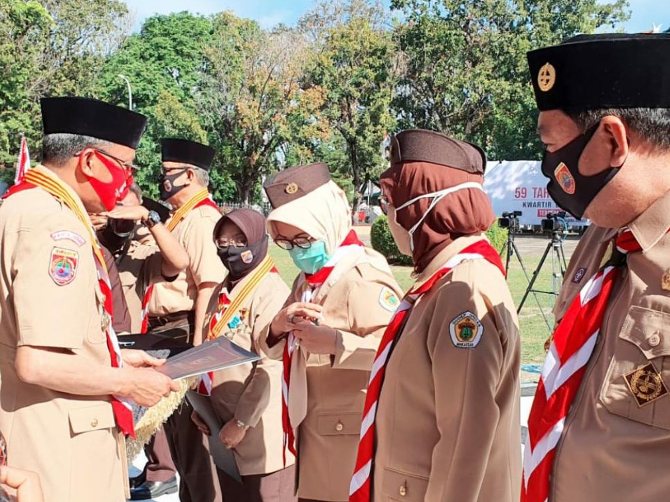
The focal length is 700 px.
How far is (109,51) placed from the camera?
3993 centimetres

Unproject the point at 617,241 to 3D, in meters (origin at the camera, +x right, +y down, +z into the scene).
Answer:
(0.68, -0.02, 1.67)

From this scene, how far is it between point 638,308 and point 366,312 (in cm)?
148

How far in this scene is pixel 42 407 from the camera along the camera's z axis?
249 centimetres

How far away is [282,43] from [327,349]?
121ft

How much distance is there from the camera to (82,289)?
2451 millimetres

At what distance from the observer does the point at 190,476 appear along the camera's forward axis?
416 cm

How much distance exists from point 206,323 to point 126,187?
4.48ft

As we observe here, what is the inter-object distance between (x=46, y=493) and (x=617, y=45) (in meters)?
2.29

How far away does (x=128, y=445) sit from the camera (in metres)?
3.42

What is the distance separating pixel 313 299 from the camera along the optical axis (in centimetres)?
308

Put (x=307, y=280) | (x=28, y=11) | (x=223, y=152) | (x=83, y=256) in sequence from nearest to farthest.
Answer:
(x=83, y=256) → (x=307, y=280) → (x=28, y=11) → (x=223, y=152)

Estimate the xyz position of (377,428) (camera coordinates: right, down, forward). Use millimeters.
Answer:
(141, 586, 2322)

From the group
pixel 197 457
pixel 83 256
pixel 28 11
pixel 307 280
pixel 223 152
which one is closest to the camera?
pixel 83 256

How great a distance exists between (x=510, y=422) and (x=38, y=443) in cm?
161

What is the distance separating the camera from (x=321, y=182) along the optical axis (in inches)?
134

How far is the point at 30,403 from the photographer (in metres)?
2.49

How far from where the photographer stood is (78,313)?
242 centimetres

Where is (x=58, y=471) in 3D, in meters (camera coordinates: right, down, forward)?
(-0.96, 0.77, 2.49)

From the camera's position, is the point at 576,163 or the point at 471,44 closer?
the point at 576,163

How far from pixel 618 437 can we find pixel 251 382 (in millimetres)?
2329

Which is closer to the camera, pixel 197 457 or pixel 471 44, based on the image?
pixel 197 457

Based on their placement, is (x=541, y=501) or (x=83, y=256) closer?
(x=541, y=501)
